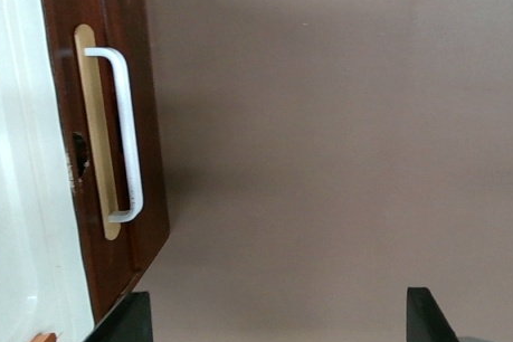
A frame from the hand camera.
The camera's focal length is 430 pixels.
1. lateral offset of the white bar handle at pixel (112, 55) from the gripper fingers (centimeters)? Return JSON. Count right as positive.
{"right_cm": -16.3}
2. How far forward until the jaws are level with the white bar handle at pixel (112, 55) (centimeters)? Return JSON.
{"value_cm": 24.3}
